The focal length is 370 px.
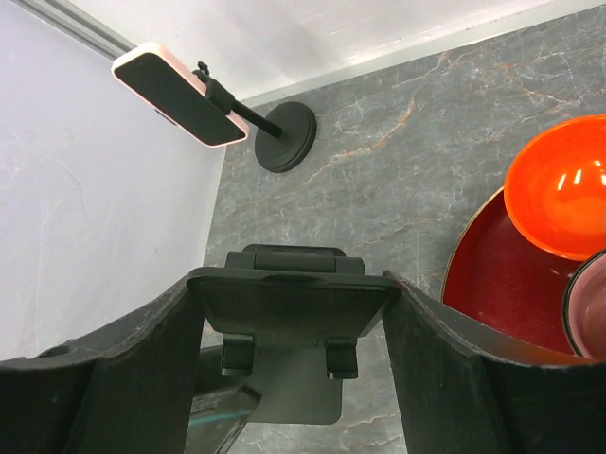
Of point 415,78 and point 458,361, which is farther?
point 415,78

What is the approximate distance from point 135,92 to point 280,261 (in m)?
0.34

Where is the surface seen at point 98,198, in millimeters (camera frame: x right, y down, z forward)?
(-307, -45, 558)

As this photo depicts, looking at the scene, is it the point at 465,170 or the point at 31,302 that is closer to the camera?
the point at 465,170

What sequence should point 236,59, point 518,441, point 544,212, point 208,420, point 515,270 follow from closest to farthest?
point 518,441
point 208,420
point 544,212
point 515,270
point 236,59

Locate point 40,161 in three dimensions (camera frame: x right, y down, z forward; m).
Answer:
(-0.356, -0.091, 0.498)

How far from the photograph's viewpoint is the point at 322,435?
0.41 meters

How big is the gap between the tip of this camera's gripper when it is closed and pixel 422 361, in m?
0.06

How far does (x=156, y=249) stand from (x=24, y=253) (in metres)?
0.19

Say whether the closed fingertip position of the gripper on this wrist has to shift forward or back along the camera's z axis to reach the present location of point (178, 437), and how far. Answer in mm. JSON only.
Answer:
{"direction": "back", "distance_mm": 40}

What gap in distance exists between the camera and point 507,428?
0.06 meters

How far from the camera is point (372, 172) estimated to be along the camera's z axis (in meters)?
0.46

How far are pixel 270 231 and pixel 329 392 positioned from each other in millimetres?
327

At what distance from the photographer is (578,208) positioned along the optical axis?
29.1cm

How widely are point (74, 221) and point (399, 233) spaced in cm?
45.4

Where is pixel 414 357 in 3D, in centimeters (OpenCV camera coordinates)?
(3.3, 3.8, 10.8)

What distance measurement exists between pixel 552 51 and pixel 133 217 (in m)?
0.59

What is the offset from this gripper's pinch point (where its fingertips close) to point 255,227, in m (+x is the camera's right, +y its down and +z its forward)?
(-0.068, -0.021, 0.413)

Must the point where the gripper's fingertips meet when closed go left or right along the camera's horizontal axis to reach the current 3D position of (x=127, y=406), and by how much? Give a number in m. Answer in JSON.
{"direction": "left", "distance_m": 0.035}

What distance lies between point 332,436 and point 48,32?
2.094 feet

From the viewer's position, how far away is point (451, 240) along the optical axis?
37.8cm

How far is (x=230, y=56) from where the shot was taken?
56.8 cm

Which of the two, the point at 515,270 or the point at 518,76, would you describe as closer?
the point at 515,270

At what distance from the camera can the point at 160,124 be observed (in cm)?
63.8

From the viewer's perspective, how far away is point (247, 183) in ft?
1.97

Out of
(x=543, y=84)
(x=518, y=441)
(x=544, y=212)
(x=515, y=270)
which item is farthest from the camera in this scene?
(x=543, y=84)

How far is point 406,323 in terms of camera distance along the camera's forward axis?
115 millimetres
